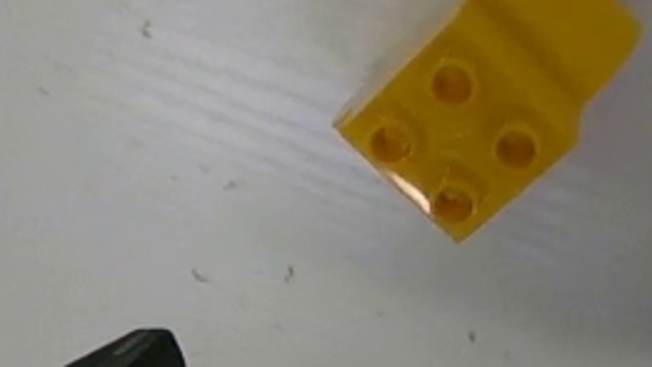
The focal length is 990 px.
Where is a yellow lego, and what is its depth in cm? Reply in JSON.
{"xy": [463, 123], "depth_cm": 17.7}
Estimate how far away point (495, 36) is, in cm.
18.2
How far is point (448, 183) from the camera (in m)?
0.18
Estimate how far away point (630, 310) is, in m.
0.26
